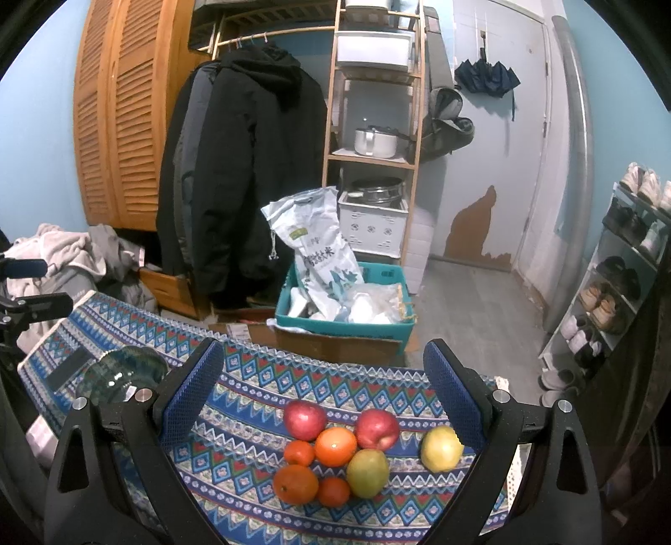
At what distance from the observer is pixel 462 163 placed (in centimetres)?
130.1

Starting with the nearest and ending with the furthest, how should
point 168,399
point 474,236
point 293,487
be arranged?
point 168,399 → point 293,487 → point 474,236

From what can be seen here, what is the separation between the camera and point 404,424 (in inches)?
14.76

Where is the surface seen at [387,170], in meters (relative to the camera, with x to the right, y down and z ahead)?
(0.253, -0.407, 0.973)

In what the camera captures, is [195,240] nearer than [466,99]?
Yes

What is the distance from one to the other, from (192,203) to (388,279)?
2.087 ft

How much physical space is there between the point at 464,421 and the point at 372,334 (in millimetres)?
563

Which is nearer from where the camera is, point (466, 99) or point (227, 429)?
point (227, 429)

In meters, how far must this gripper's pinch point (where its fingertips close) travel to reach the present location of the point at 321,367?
0.35

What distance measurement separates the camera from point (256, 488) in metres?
0.27

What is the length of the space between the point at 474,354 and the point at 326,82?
130.6cm

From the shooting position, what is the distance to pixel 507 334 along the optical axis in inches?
40.59

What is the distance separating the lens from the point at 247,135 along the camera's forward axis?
0.60 metres

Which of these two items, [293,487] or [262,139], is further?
[262,139]

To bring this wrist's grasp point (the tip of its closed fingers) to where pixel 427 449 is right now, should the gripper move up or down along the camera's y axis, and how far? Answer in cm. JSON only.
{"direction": "down", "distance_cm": 22.9}

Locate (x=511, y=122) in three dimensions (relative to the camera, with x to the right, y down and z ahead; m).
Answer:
(1.140, -0.911, 1.072)

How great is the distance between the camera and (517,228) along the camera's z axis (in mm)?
1395

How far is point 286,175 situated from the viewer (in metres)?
0.68

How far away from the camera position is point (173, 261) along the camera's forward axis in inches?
29.78

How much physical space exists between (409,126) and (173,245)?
98.4cm

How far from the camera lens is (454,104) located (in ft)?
2.10

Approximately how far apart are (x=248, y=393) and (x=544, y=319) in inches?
62.18

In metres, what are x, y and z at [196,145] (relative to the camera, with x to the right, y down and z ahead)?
(-0.353, -0.347, 0.589)

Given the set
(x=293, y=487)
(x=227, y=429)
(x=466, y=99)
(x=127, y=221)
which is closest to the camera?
(x=293, y=487)

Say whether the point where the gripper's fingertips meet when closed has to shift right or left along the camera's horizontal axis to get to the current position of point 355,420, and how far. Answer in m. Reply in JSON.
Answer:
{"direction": "right", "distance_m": 0.052}

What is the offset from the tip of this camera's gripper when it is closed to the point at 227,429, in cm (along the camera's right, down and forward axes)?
(-16.0, 22.1, 21.5)

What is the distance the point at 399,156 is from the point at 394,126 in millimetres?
198
